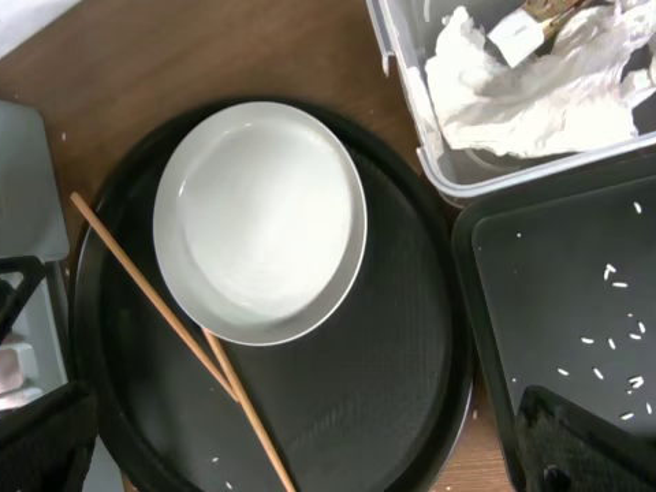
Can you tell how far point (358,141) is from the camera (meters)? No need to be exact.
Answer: Seen from the camera, point (358,141) lies at a depth of 0.33 m.
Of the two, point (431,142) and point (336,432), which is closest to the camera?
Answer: Looking at point (431,142) and point (336,432), what sits nearer the lens is point (431,142).
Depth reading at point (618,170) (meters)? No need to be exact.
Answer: Point (618,170) is at a depth of 0.27 m.
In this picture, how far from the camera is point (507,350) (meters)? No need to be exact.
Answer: The photo places point (507,350) at a depth of 0.29 m.
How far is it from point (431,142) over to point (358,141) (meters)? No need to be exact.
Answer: The vector from point (431,142) to point (358,141) has a length of 0.11 m.
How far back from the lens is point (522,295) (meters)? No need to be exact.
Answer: The camera sees point (522,295) at a depth of 0.29 m.
